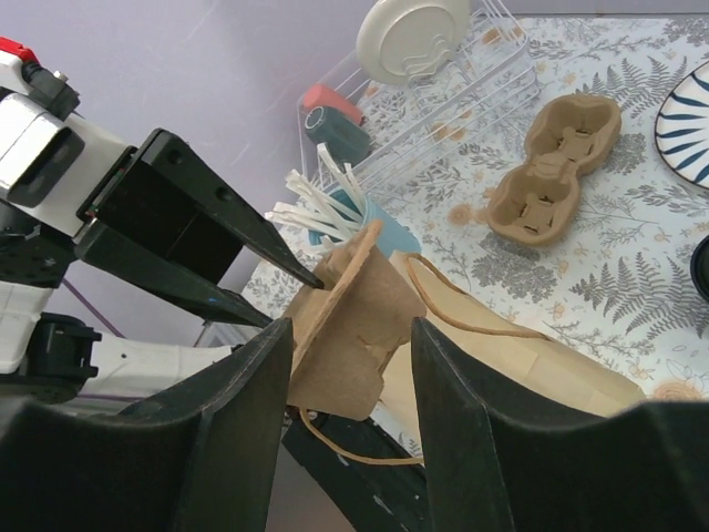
At what distance from the camera does pixel 531,74 appear?
70.0 centimeters from the camera.
Less than 10 centimeters between the lens and pixel 120,204? Yes or no?
No.
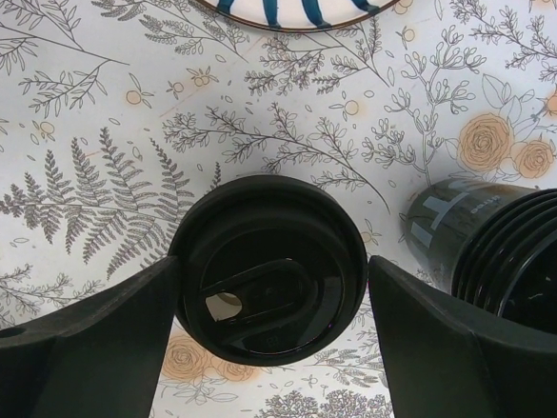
At what distance from the camera does pixel 429,187 appear?
24.7 centimeters from the camera.
Less than 50 centimeters between the lens and pixel 97,129? Yes or no?
Yes.
